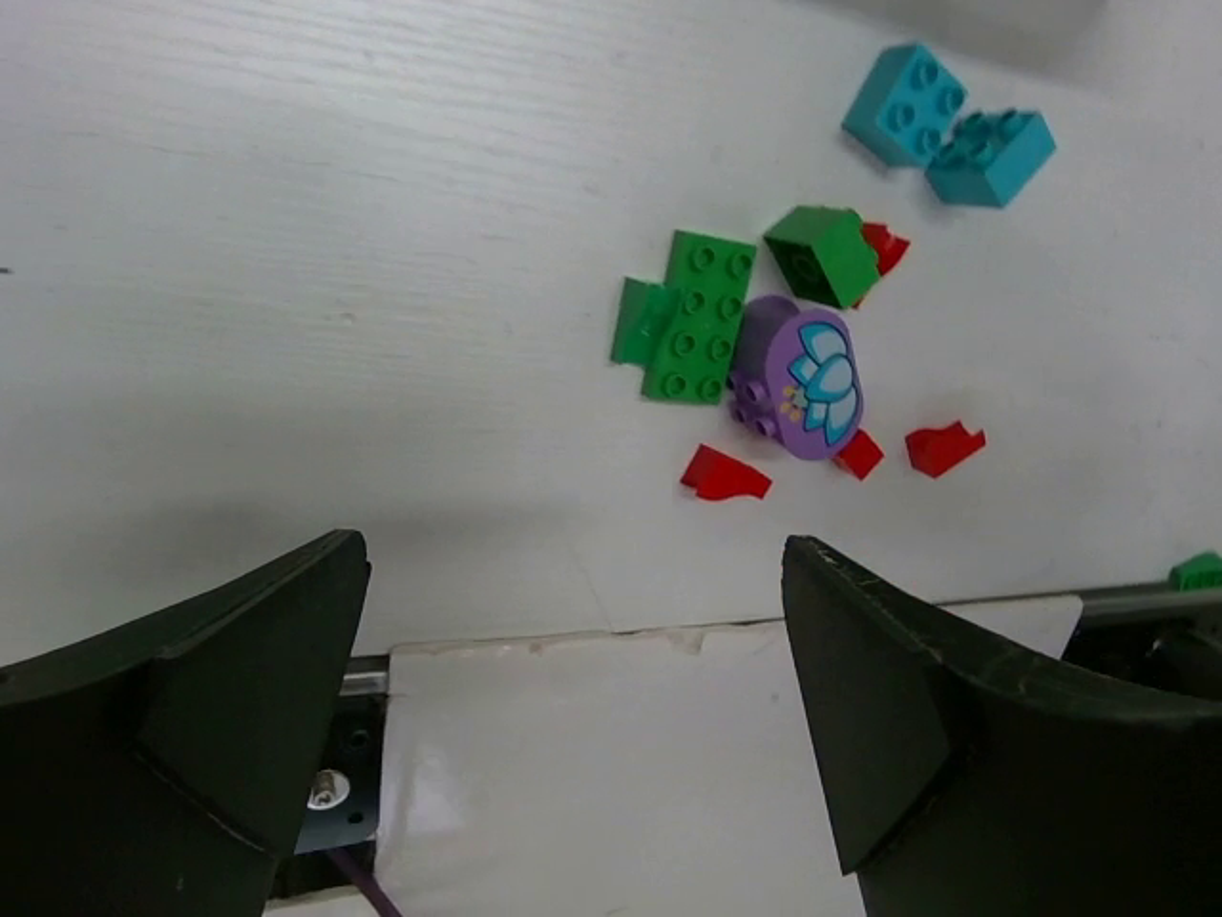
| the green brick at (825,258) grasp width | 34 millimetres |
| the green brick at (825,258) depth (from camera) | 269 millimetres |
